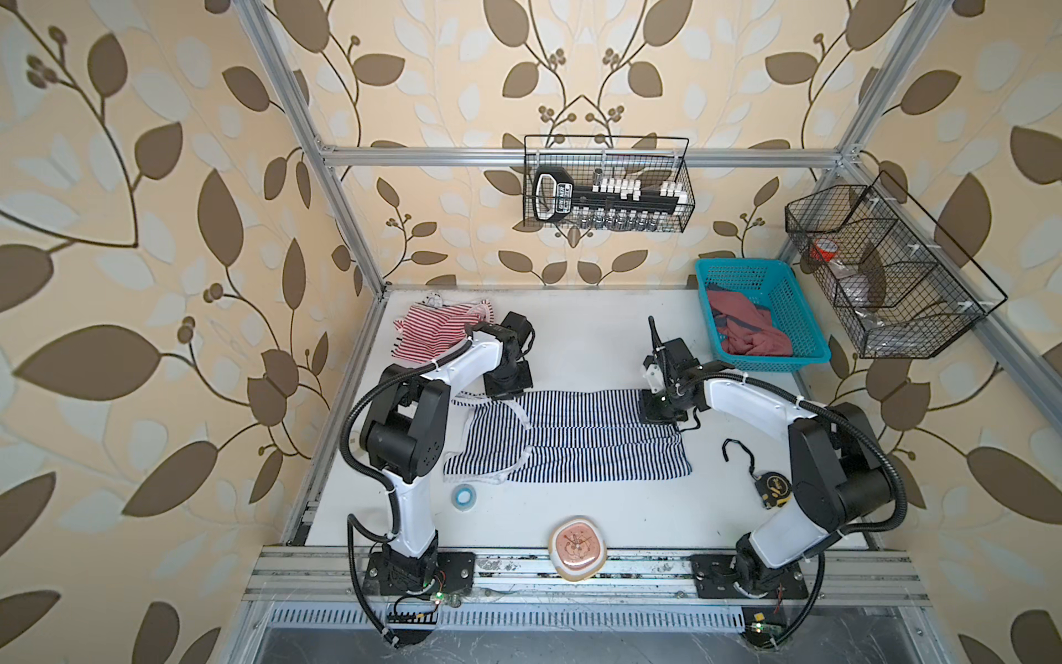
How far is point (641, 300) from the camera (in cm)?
119.9
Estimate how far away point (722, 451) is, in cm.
91.1
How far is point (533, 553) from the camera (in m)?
0.783
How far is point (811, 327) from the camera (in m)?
1.010
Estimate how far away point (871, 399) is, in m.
0.879
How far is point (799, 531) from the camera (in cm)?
55.1
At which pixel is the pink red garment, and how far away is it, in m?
(738, 338), 1.058 m
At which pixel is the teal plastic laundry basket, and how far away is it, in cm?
(759, 308), 116.4 cm
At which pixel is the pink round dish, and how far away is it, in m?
(578, 549), 0.760 m
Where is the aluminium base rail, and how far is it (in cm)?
(884, 577), 76.8 cm
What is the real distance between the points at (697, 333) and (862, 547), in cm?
56.2
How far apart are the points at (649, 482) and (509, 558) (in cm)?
32.3
